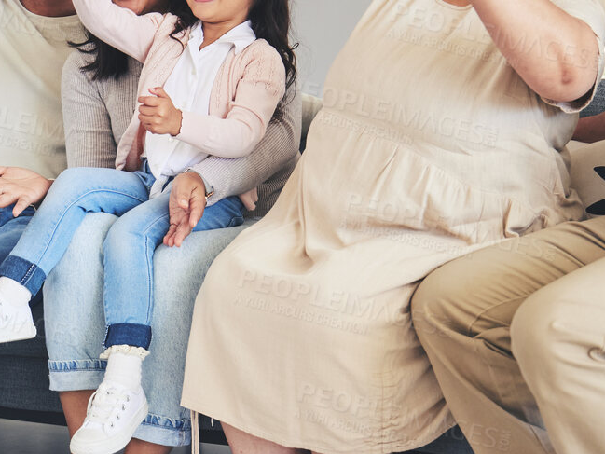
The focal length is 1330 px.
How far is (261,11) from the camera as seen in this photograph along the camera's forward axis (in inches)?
96.1

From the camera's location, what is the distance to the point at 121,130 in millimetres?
2497

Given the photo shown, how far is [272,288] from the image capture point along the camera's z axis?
1.94 m

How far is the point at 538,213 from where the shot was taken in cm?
197

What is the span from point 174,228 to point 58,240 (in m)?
0.18

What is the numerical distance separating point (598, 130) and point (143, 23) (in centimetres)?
83

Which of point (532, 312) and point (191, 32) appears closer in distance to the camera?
point (532, 312)

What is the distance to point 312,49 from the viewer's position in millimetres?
8182

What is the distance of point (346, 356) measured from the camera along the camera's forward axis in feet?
6.14

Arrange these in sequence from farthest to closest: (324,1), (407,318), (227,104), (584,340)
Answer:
(324,1), (227,104), (407,318), (584,340)

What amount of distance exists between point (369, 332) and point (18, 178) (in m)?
0.82

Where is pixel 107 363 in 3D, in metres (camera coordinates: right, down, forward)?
(-0.30, 0.21, 2.07)

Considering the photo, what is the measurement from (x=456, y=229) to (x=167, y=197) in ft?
1.77

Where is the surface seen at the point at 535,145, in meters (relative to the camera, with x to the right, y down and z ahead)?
(0.35, -0.12, 1.96)

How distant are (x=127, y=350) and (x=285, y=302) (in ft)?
0.90

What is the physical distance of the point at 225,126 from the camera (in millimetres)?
2218

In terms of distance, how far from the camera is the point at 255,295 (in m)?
1.95

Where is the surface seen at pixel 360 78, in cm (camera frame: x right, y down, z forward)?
(9, -23, 202)

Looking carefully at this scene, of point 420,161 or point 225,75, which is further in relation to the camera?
point 225,75

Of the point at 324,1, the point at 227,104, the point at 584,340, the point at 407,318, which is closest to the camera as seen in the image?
the point at 584,340

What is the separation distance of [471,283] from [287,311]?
0.28m

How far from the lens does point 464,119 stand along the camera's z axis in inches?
76.0

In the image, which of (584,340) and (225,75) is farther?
(225,75)
